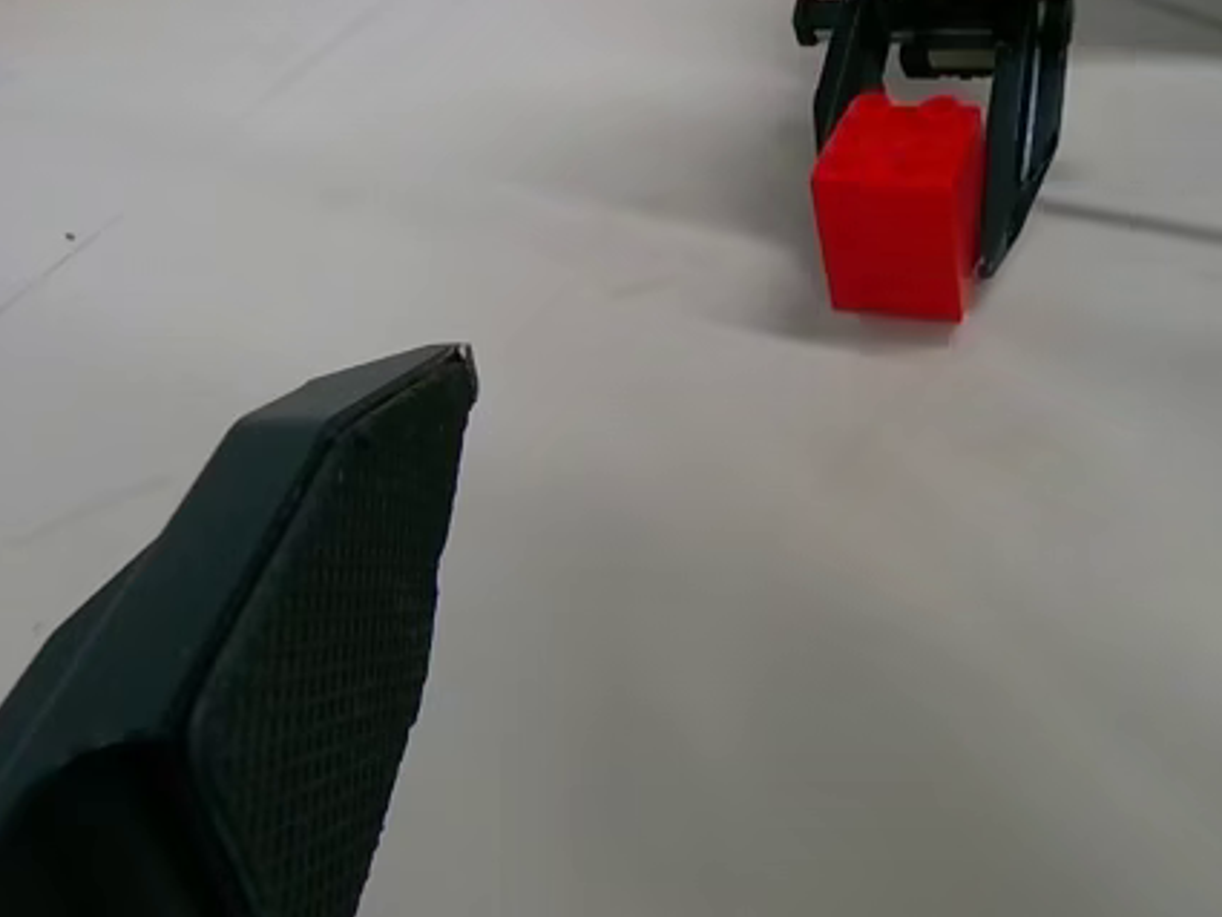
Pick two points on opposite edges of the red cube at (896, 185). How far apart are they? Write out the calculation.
True size ≈ 4.9 cm
Edge pixels: (886, 315), (903, 103)
Apparent size = √((903 - 886)² + (315 - 103)²) = 213 px
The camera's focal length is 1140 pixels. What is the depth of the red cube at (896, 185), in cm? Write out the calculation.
Distance from the camera = focal length · true size / apparent size = 1140 · 4.9 / 213 = 26.2 cm
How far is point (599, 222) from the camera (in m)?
0.316
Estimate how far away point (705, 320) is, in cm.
27.7
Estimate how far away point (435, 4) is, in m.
0.465
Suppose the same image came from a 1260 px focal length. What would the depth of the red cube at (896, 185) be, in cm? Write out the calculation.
Distance from the camera = focal length · true size / apparent size = 1260 · 4.9 / 213 = 29.0 cm
